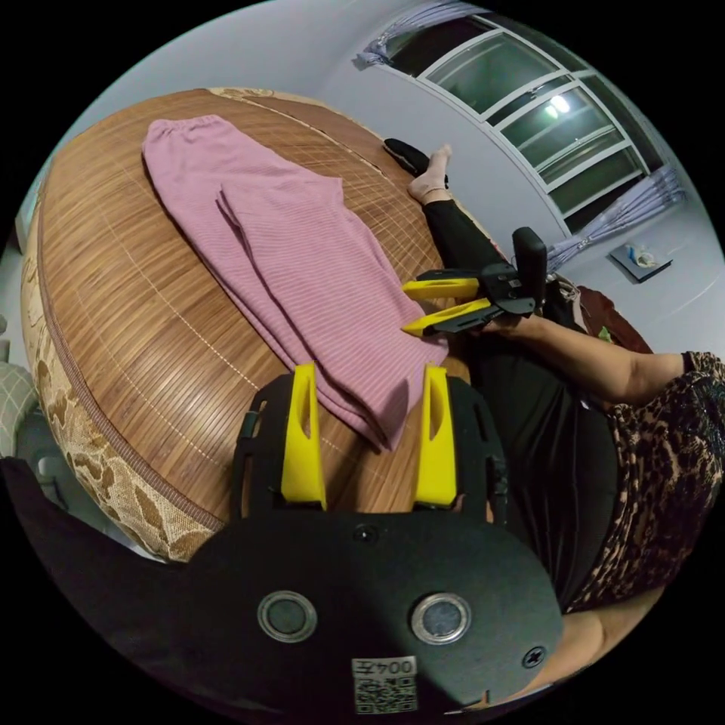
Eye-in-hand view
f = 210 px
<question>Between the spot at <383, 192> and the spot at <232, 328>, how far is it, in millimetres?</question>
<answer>543 millimetres</answer>
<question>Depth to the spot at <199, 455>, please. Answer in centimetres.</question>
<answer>12.7 centimetres</answer>
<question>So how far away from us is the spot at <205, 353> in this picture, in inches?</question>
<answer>6.0 inches</answer>
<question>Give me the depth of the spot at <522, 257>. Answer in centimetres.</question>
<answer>20.2 centimetres</answer>
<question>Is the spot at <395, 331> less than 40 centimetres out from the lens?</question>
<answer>yes</answer>
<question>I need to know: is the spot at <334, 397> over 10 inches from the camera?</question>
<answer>no</answer>
